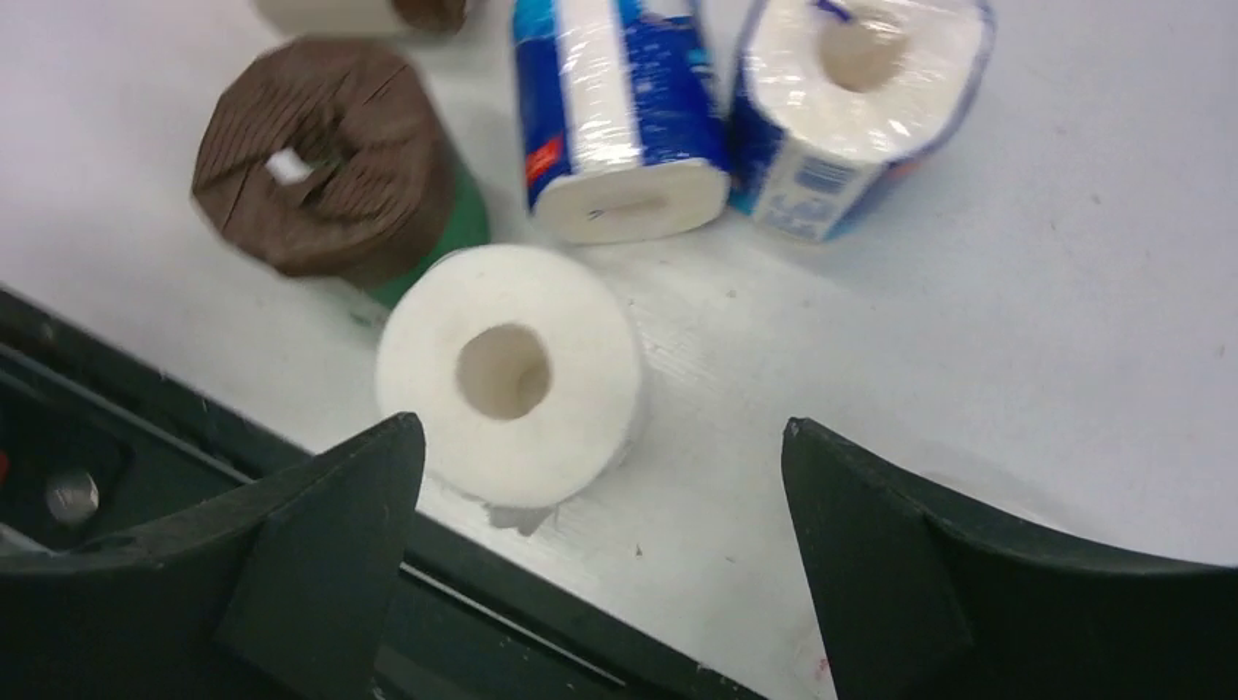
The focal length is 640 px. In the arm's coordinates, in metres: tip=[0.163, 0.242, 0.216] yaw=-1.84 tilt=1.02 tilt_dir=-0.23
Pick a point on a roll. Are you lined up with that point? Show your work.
Roll: at (508, 346)
Going straight down, the gripper lands at: (621, 432)
Error right in the image: about -0.047 m
Error up in the image: about 0.036 m
Image right, in the arm's axes = (cos(yaw), sin(yaw)) = (cos(-1.84), sin(-1.84)) = (-0.266, -0.964)
Image up, in the arm's axes = (-sin(yaw), cos(yaw)) = (0.964, -0.266)
Move = error right * image right + error up * image up = -0.047 * (-0.266, -0.964) + 0.036 * (0.964, -0.266) = (0.047, 0.036) m
Target = tip + move = (0.163, 0.242) + (0.047, 0.036) = (0.210, 0.278) m
Distance to move = sqrt(0.047^2 + 0.036^2) = 0.059 m
Lined up (within 0.02 m)? 0.059 >= 0.02, so no
